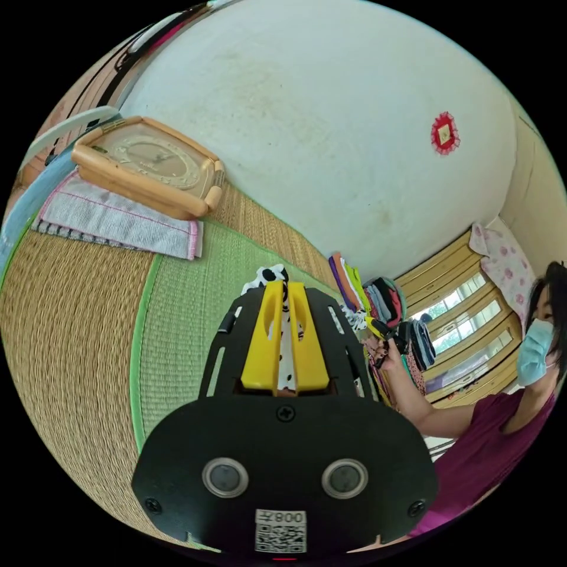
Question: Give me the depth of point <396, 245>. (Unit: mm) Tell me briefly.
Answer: Depth: 1234mm.

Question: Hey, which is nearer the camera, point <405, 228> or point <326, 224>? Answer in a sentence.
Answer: Point <326, 224> is closer.

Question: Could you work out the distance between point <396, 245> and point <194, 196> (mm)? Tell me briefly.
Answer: ~1508mm

